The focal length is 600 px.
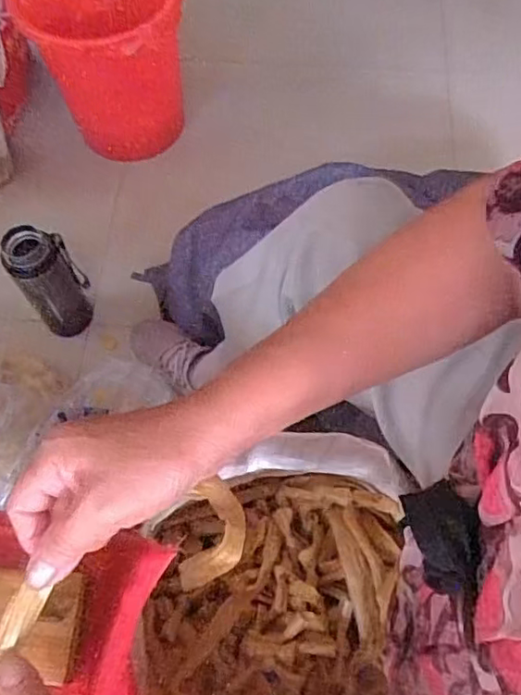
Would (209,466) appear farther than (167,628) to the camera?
No

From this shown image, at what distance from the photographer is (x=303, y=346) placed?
1.033 ft

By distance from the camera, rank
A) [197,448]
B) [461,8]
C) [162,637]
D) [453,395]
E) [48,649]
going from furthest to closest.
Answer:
[461,8] > [162,637] > [453,395] > [48,649] > [197,448]

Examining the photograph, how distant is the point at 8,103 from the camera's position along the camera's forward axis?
916mm

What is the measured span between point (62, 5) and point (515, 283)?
85.3cm

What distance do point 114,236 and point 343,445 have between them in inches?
32.05

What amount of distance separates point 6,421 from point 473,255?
2.054 ft

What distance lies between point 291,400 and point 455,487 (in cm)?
11.7

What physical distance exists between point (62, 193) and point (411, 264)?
35.54 inches

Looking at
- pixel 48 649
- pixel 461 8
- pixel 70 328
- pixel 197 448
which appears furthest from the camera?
pixel 461 8

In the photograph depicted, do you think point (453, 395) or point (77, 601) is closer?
point (77, 601)

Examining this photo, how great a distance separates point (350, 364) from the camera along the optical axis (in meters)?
0.327

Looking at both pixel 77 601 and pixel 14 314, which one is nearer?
pixel 77 601

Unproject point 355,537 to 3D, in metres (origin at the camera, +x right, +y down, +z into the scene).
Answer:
(0.095, 0.188, 0.591)

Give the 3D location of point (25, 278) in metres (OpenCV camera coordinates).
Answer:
(-0.297, -0.088, 0.757)

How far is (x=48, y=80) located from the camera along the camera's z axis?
3.088 ft

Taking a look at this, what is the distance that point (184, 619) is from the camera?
22.21 inches

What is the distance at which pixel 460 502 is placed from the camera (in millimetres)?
318

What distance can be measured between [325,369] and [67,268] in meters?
0.578

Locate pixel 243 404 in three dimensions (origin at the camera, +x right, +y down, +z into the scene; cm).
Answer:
(-0.8, 2.9, 30.5)

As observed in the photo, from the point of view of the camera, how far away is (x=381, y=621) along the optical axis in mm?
559

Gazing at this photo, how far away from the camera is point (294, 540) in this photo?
0.610 meters

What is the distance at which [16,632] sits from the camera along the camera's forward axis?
30.0cm
